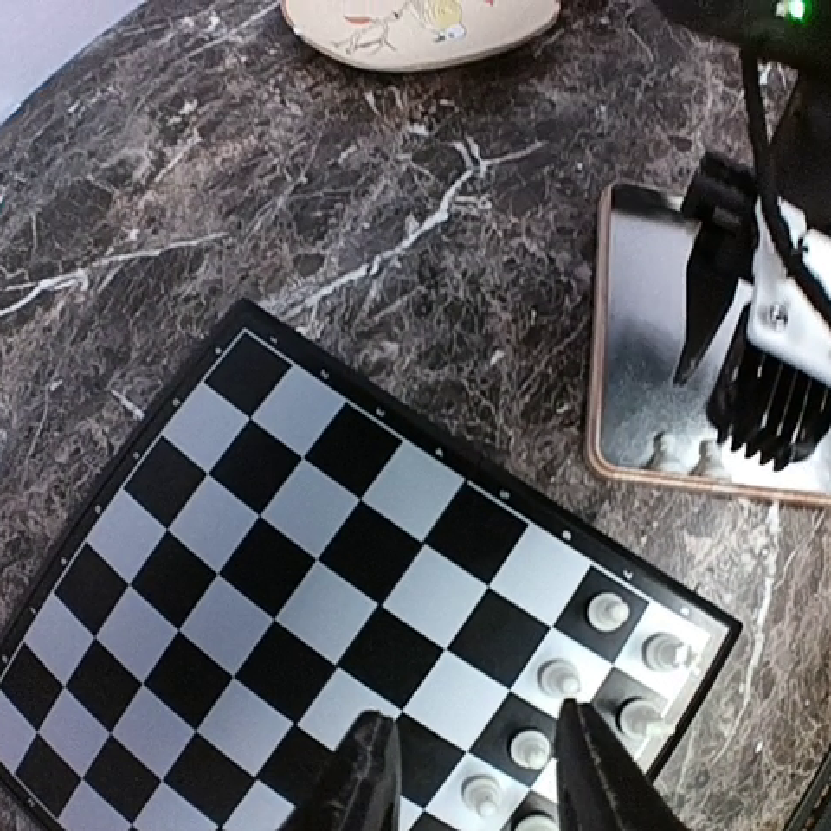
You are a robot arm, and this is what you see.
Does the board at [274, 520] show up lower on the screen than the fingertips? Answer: No.
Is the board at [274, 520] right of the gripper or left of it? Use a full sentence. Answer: To grasp the board at [274, 520], the jaws have to slide left.
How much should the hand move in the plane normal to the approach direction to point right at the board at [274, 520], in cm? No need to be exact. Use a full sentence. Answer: The alignment correction needed for the board at [274, 520] in the gripper's frame is 8 cm left and 5 cm down.
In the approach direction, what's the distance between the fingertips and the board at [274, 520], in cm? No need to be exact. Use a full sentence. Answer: Along the gripper's pointing direction, the board at [274, 520] lies ahead of the fingertips by 14 cm.
